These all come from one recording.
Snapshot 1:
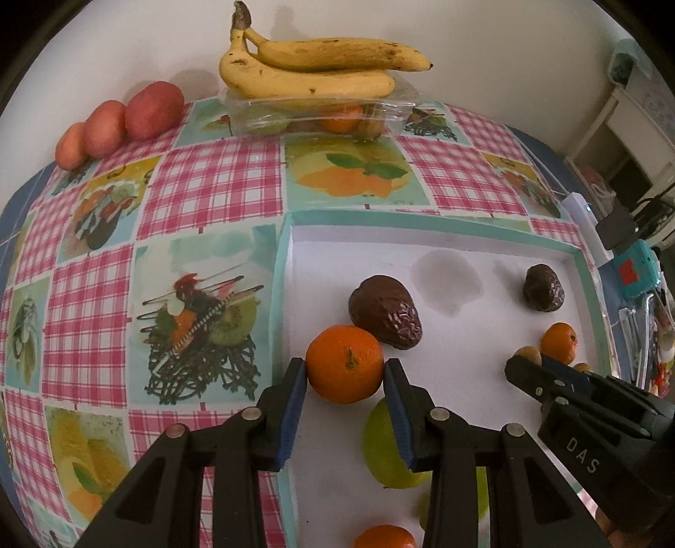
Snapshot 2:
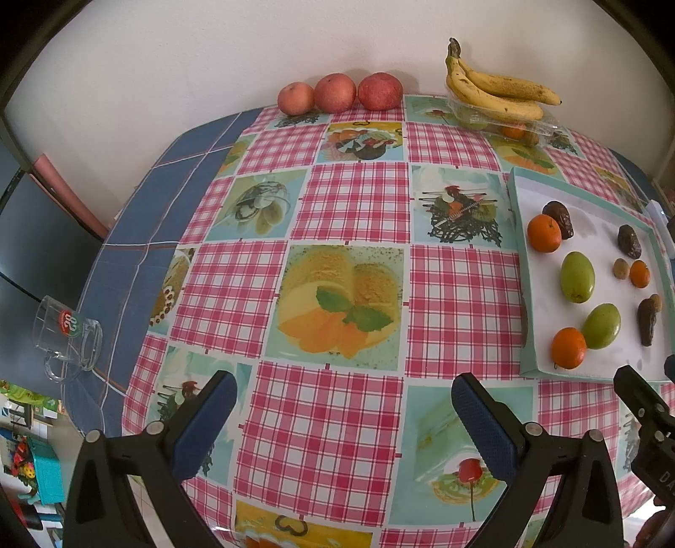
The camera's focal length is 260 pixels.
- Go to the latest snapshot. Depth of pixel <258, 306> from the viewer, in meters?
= 0.236
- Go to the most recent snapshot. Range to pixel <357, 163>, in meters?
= 0.295
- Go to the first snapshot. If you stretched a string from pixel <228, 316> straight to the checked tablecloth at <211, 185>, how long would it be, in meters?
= 0.112
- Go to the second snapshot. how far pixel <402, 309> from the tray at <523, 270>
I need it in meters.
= 0.120
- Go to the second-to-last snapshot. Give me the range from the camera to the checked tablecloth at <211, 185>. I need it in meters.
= 0.176
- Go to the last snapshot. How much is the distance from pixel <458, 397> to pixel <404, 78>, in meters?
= 0.531
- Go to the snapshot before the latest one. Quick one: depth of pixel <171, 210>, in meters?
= 0.164
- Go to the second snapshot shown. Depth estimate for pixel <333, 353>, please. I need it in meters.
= 0.207
